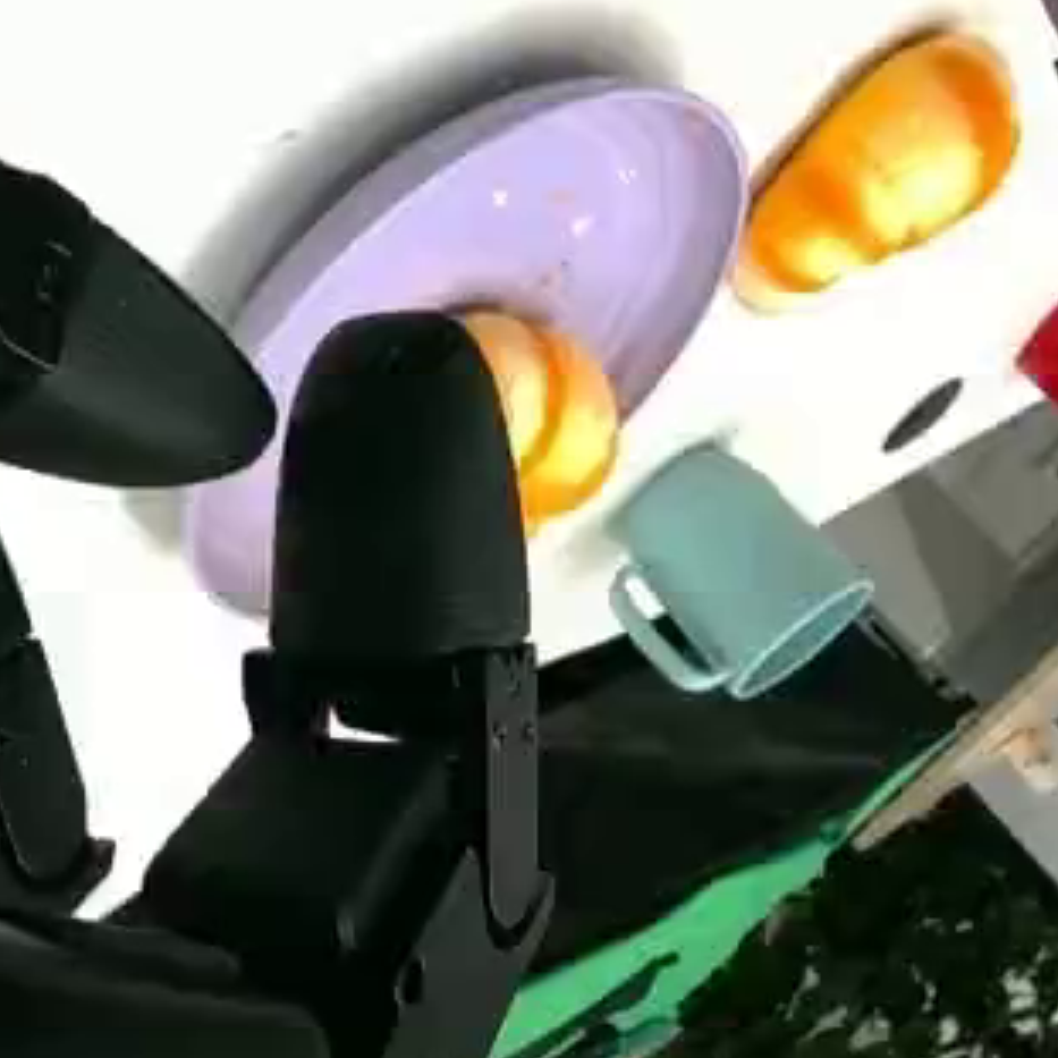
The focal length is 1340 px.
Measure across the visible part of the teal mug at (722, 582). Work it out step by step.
Real size ≈ 11.5 cm
Opposite edges: (634, 494), (805, 665)
Apparent size = √((805 − 634)² + (665 − 494)²) = 242 px
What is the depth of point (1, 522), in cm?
34.8
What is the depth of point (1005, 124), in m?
0.421
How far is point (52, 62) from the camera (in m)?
0.247
